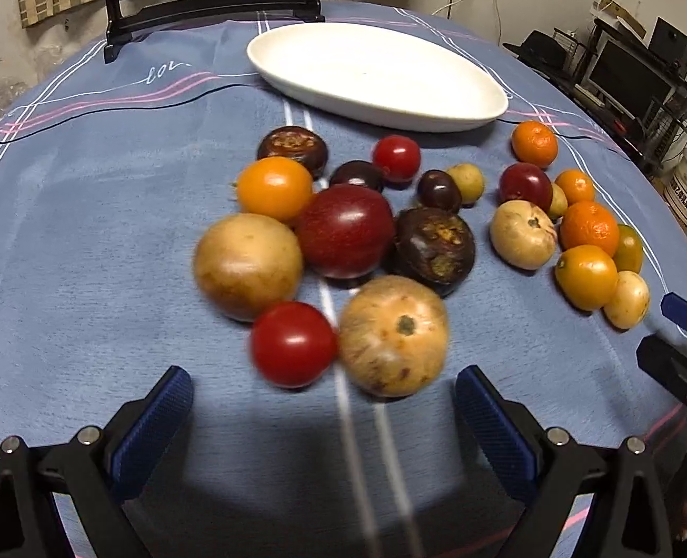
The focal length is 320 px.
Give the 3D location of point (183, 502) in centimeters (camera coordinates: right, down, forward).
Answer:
(-5.4, 7.9, 8.2)

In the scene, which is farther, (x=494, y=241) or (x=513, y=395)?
(x=494, y=241)

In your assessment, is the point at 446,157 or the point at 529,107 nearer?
the point at 446,157

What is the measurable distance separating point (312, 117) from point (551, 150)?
20.5 cm

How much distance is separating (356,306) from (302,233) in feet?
0.13

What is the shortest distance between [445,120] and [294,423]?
20.5 cm

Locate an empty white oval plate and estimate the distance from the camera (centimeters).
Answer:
[375,72], 28.7 centimeters

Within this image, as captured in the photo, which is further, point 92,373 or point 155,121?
point 155,121

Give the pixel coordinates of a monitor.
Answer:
(627, 78)

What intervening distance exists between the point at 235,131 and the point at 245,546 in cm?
23.3

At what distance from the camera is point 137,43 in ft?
1.09

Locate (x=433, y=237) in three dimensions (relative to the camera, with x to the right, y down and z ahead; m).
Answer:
(0.040, -0.018, 0.140)

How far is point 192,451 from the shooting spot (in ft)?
0.31

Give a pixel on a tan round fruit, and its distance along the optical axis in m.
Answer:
[393, 336], 0.105 m

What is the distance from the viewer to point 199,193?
0.540 feet

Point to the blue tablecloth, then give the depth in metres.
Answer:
(59, 257), 0.127 metres

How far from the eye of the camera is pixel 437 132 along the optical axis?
0.23m

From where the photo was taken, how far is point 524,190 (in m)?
0.17

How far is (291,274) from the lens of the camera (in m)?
0.12

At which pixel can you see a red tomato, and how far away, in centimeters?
(293, 344), 10.0 centimeters

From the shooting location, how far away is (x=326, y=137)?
205mm

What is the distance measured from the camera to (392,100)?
0.834 feet
